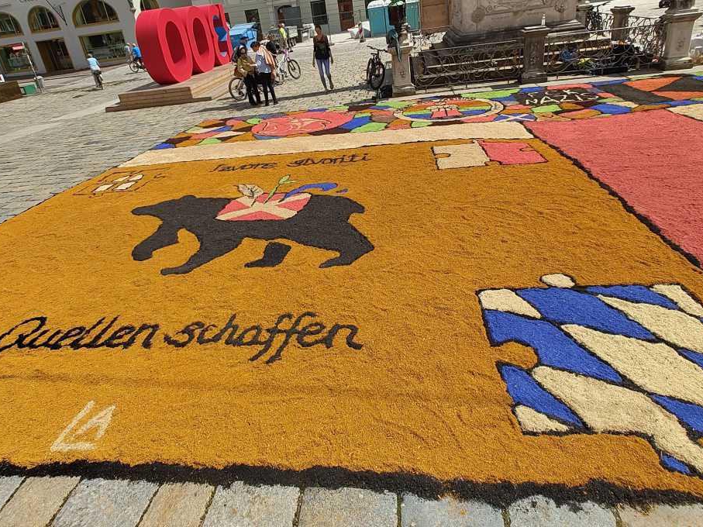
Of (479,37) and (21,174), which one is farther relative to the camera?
(479,37)

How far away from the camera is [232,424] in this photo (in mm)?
2826

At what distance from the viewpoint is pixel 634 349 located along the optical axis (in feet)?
9.30

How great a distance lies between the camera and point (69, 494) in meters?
2.59

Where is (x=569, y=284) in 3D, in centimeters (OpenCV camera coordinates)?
(186, 18, 359)

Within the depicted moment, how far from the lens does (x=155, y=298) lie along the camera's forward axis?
4299 millimetres

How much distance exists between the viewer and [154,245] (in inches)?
215

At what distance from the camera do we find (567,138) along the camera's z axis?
7182 millimetres

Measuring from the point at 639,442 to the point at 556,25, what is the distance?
14475mm

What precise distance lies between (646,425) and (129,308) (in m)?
4.21

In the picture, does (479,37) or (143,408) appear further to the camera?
(479,37)

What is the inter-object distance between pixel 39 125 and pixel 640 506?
18932 millimetres

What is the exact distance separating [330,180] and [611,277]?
4.32m

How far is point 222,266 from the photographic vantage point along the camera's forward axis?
474 cm

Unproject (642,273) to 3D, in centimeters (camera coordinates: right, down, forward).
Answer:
(251, 9, 359)

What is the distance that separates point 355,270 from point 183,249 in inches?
87.0

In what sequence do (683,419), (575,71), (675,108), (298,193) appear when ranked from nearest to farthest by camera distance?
(683,419) → (298,193) → (675,108) → (575,71)

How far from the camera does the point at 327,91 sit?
14444 mm

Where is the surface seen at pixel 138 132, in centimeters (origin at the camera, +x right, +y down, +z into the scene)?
(-581, -361, 1238)

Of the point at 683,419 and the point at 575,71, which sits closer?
the point at 683,419

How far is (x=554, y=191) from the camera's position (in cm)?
533

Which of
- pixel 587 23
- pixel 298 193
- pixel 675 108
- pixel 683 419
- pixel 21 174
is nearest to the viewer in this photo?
pixel 683 419

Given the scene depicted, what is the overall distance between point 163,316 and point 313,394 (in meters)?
1.83
